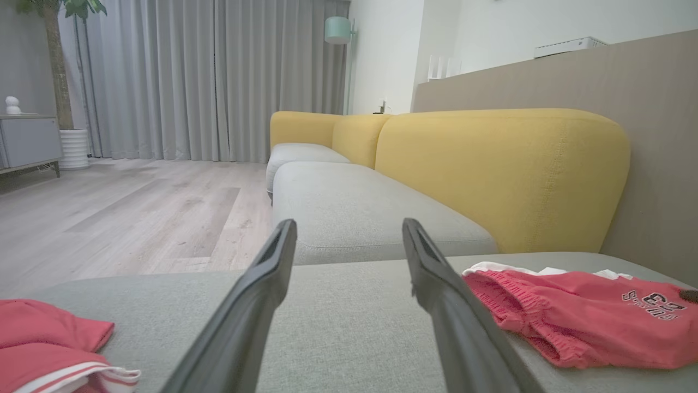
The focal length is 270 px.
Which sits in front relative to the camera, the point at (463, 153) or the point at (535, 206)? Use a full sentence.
Comparing the point at (463, 153) and the point at (535, 206), the smaller distance from the camera belongs to the point at (535, 206).

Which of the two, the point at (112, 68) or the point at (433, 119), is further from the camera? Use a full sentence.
Between the point at (112, 68) and the point at (433, 119), the more distant from the lens is the point at (112, 68).

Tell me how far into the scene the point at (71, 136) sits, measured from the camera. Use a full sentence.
The camera's distance to the point at (71, 136) comes out to 224.4 cm.

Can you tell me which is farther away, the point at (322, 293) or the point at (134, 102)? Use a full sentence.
Between the point at (322, 293) and the point at (134, 102), the more distant from the lens is the point at (134, 102).

